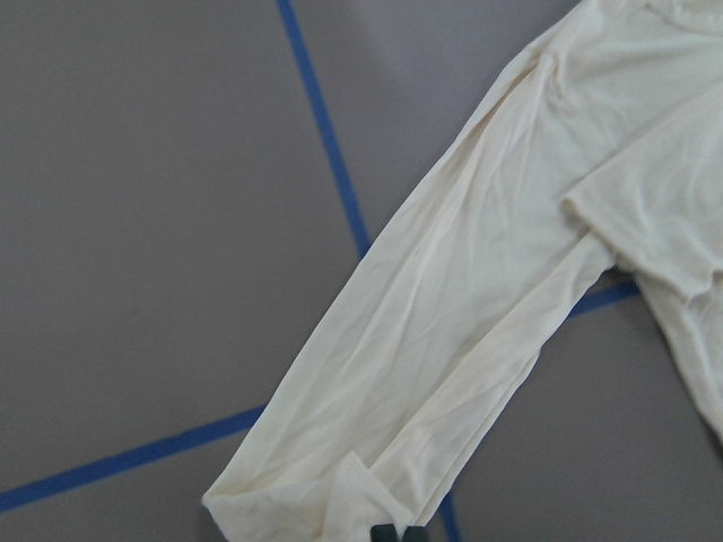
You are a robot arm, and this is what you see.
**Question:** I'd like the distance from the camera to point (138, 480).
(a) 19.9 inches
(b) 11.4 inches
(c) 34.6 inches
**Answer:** (b)

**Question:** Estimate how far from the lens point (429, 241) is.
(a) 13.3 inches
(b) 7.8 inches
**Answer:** (a)

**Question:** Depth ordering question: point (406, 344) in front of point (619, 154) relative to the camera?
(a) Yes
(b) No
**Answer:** (a)

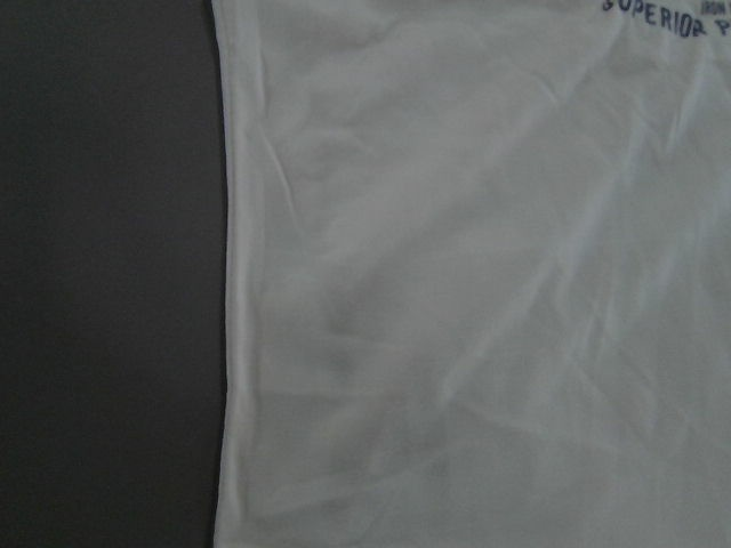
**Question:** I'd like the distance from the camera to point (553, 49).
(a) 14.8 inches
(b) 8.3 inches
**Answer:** (b)

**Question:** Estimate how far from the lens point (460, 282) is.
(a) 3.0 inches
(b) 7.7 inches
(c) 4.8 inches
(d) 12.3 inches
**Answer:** (b)

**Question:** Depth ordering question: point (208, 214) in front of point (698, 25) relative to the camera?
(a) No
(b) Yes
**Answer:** (b)

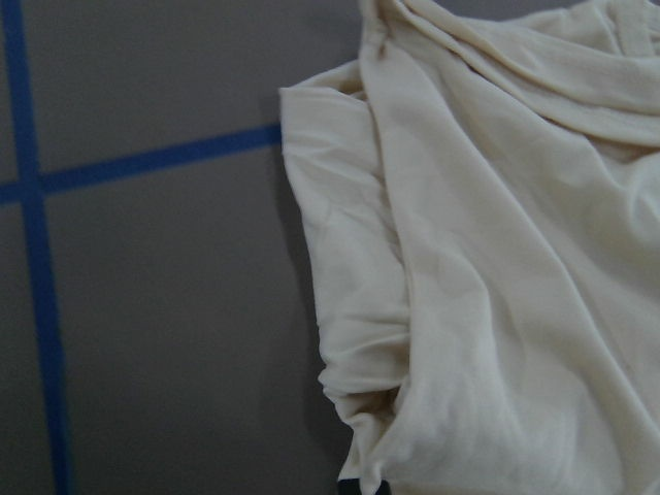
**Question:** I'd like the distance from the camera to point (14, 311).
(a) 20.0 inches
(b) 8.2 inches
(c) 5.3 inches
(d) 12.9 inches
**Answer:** (b)

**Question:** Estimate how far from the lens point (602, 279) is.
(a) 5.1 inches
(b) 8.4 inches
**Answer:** (b)

